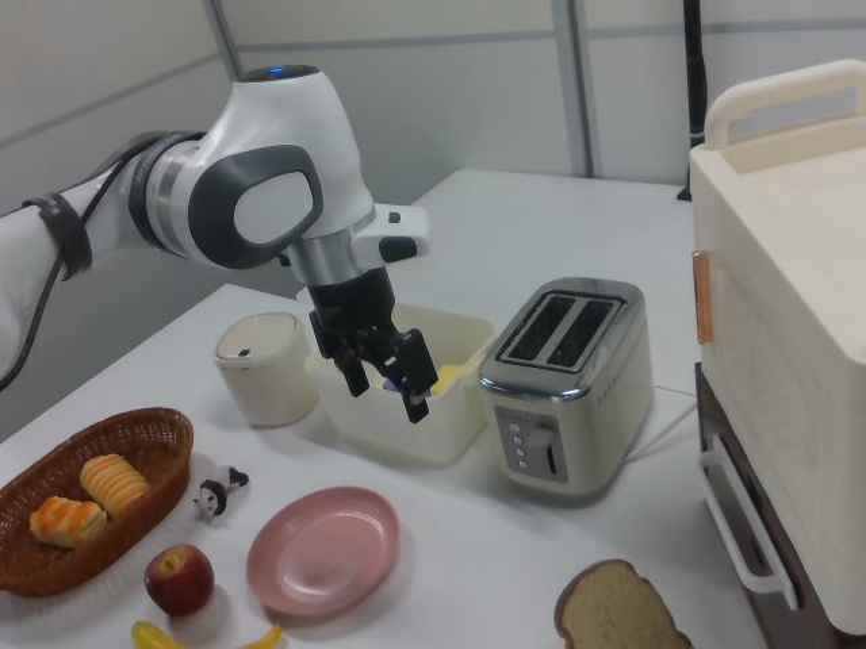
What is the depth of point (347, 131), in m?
0.678
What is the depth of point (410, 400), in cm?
79.0
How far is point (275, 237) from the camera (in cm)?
62.9
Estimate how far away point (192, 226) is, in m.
0.605
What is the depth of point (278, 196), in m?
0.623
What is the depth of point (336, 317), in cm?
74.5
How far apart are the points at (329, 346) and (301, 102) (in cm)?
28.5
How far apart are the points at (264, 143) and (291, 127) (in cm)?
2.7
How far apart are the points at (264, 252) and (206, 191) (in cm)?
6.4
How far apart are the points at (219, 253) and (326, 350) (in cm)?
24.7
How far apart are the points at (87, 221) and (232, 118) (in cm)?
14.2
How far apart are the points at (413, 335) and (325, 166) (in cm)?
17.6
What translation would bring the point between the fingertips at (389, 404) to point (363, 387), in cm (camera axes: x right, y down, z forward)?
-2.9, -1.6, 2.8
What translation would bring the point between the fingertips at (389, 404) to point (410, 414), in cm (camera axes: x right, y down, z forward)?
2.3, 0.5, -4.5
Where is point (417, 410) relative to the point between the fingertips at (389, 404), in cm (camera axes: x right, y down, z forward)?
3.0, 0.0, -4.9
